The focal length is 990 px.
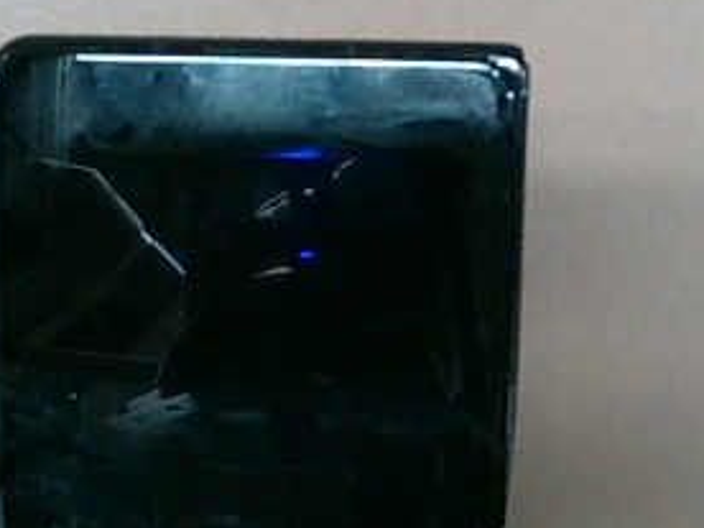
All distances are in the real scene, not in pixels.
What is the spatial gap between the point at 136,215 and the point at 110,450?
3.3 cm

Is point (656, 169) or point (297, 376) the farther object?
point (656, 169)

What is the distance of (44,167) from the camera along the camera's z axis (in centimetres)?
13.0

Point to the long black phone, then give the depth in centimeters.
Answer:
(256,414), 13.5 centimeters

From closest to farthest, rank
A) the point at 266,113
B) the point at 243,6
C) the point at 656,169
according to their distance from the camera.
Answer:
the point at 266,113 < the point at 243,6 < the point at 656,169

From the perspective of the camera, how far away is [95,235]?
0.431ft

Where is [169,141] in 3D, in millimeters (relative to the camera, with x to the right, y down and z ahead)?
(-24, -16, 129)

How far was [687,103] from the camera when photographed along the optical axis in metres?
0.20

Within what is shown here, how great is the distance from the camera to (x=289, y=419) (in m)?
0.14

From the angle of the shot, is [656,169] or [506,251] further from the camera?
[656,169]

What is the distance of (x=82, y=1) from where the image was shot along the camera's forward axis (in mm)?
172

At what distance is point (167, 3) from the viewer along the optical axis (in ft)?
0.58

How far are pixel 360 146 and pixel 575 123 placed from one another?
80 millimetres

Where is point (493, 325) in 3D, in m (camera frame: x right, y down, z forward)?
(0.019, 0.008, 0.133)

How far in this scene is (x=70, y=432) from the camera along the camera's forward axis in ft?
0.45

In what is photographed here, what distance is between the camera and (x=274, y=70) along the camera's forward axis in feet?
0.42

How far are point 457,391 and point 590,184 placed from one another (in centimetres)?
8.1

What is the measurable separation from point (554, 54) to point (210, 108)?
8.9 cm
